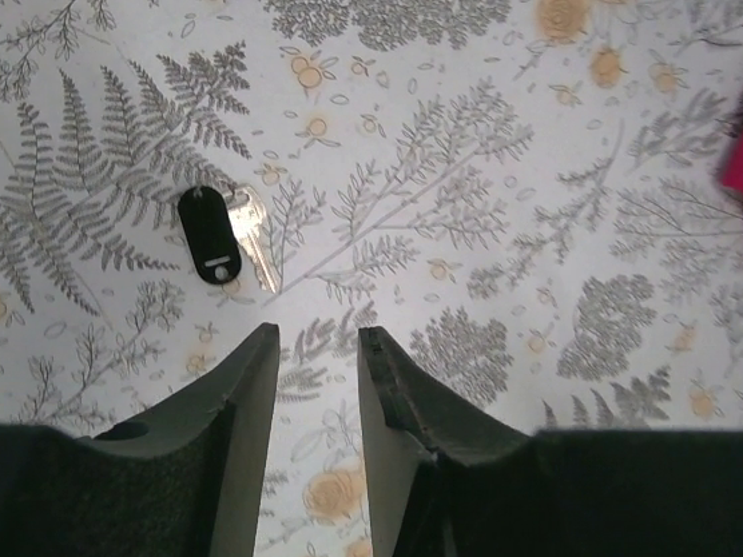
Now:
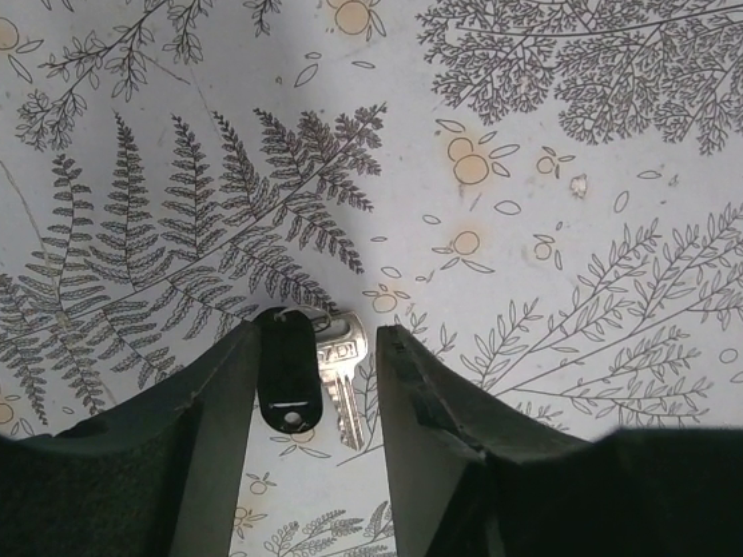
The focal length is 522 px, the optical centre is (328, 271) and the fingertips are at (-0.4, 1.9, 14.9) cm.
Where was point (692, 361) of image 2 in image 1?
[489, 189]
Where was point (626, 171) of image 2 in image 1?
[410, 66]
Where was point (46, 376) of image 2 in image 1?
[29, 272]
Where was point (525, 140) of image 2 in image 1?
[341, 54]
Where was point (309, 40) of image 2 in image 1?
[185, 6]
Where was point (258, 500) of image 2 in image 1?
[207, 346]
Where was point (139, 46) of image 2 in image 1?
[70, 22]
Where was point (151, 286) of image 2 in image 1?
[102, 190]
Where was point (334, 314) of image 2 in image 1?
[237, 190]
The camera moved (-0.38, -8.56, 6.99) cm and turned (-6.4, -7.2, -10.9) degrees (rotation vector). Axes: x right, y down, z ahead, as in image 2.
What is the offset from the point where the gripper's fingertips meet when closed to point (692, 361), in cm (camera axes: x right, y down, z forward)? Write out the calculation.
In image 1: (489, 189)
Lens distortion: small
Corrected for the turn = (489, 189) rotated by (6.4, 7.2, 10.9) degrees = (588, 164)
Shift in y = 164 - 361 = -197 px
Pixels from centre = 164 - 271 = -107 px
Depth = (focal length × move down - pixels from centre × move ahead) / shift = (522 × (-8.56) - (-107) × 6.99) / (-197) = (-4468.32 - (-747.93)) / (-197) = -3720.39 / (-197) = 18.9 cm
Right of the camera ≈ 13.4 cm
Down from the camera ≈ 3.3 cm
From the fingertips = (right, down, depth) - fingertips = (13.4, 3.3, 18.9) - (-0.4, 1.9, 14.9) = (13.8, 1.4, 4.0) cm
Would the fingertips close on that exact spot? no
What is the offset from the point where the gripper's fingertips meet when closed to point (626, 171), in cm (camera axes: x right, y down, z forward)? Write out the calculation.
In image 1: (410, 66)
Lens distortion: small
Corrected for the turn = (410, 66) rotated by (6.4, 7.2, 10.9) degrees = (532, 15)
Shift in y = 15 - 171 = -156 px
Pixels from centre = 15 - 271 = -256 px
Depth = (focal length × move down - pixels from centre × move ahead) / shift = (522 × (-8.56) - (-256) × 6.99) / (-156) = (-4468.32 - (-1789.44)) / (-156) = -2678.88 / (-156) = 17.2 cm
Right of the camera ≈ 10.0 cm
Down from the camera ≈ -3.3 cm
From the fingertips = (right, down, depth) - fingertips = (10.0, -3.3, 17.2) - (-0.4, 1.9, 14.9) = (10.4, -5.2, 2.3) cm
Would the fingertips close on that exact spot? no
